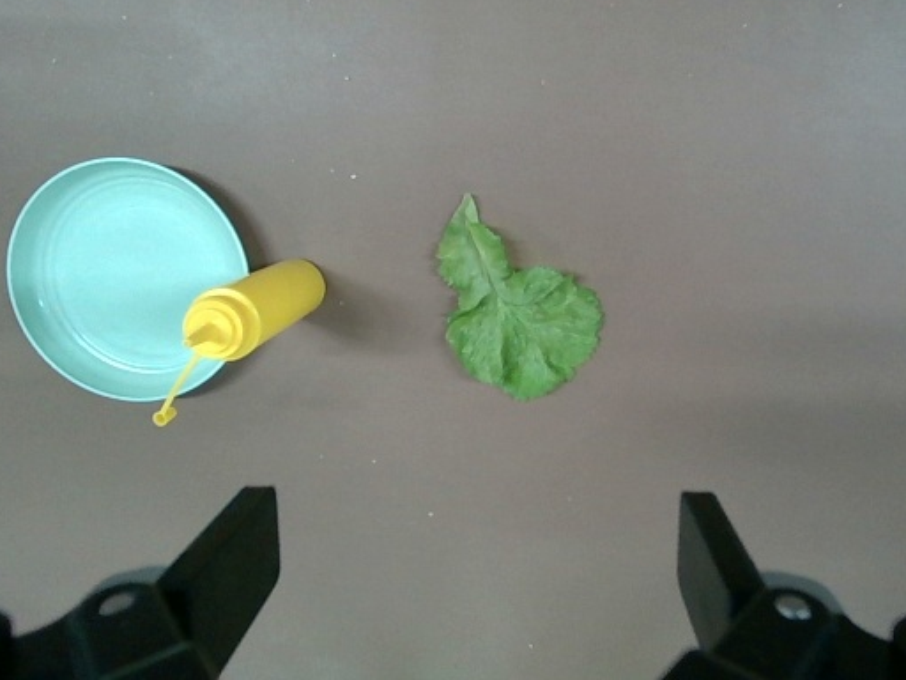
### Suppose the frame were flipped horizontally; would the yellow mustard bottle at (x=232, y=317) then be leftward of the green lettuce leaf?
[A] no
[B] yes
A

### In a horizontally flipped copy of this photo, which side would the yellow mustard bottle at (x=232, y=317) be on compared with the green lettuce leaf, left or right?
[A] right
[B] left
A

